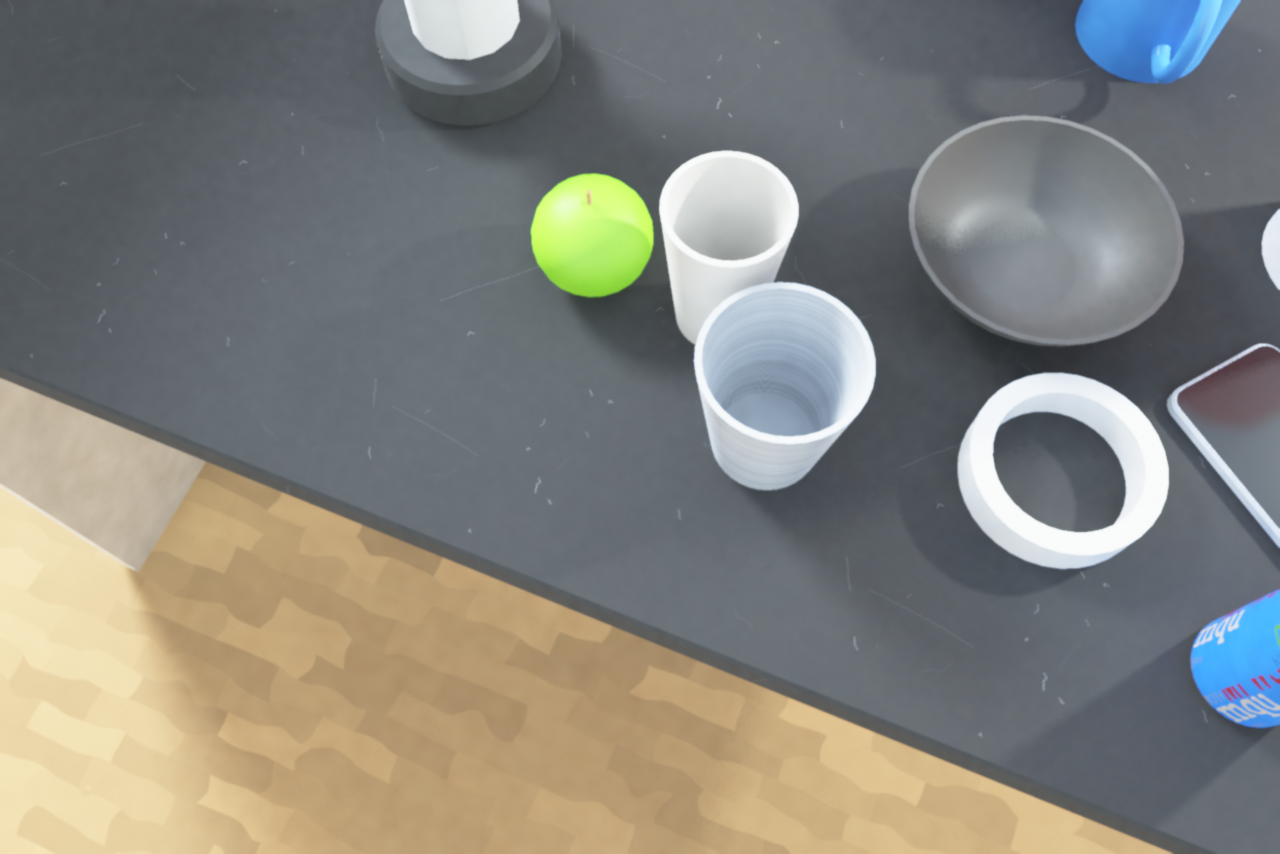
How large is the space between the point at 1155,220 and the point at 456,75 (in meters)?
0.400

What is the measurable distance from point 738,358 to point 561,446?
0.347 feet

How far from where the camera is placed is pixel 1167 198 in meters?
0.584

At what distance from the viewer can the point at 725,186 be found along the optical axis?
0.543m

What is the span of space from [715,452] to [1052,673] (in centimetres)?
19.6

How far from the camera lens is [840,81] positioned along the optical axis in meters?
0.671

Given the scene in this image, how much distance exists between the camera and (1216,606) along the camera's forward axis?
0.538 meters

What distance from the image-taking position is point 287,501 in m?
1.378

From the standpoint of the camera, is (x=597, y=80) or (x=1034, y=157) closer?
(x=1034, y=157)

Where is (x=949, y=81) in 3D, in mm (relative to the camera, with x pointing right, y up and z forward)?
(191, 214, 670)

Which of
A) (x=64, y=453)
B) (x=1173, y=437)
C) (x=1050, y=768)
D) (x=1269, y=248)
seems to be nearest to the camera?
(x=1050, y=768)

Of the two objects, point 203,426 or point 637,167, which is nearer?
point 203,426

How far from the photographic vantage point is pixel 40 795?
4.065 ft

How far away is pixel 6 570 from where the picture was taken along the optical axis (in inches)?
52.96

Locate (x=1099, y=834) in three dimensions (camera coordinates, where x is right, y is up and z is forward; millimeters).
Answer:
(514, -456, 1212)

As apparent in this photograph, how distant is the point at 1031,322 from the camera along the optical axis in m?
0.597

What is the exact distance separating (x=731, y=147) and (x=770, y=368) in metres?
0.165
